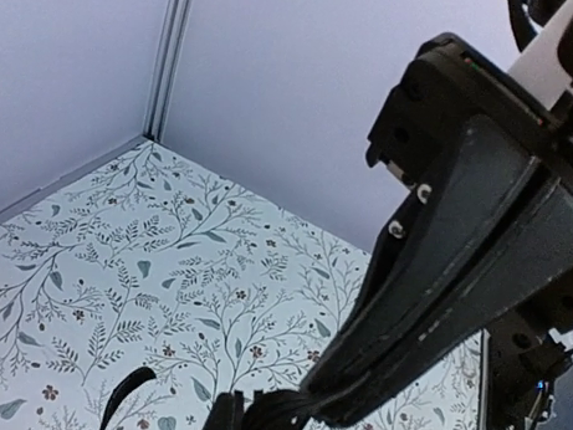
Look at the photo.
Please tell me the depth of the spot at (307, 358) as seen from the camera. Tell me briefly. It's 20.2 in away.
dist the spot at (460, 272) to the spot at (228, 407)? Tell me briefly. Straight line: 2.3 in.
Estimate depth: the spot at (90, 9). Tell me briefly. The camera is 19.8 in from the spot at (90, 9).
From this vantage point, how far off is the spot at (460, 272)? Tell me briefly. Around 3.5 in.
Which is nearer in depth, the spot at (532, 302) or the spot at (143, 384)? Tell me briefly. Pretty sure it's the spot at (532, 302).
